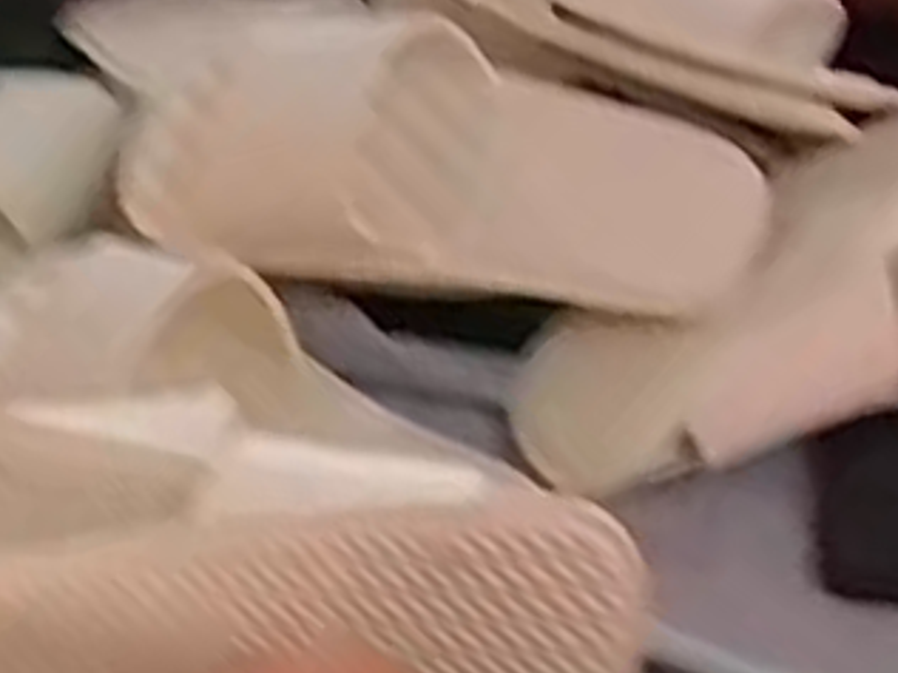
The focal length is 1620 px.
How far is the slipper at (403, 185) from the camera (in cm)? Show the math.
Opposite edges: (137, 120), (771, 193)
Physical size across the line of sight ≈ 23.4 cm
Size in pixels = sqrt((771 - 137)^2 + (193 - 120)^2) = 638 px
Distance from the camera = focal length * physical size / size in pixels = 1620 * 23.4 / 638 = 59.4 cm
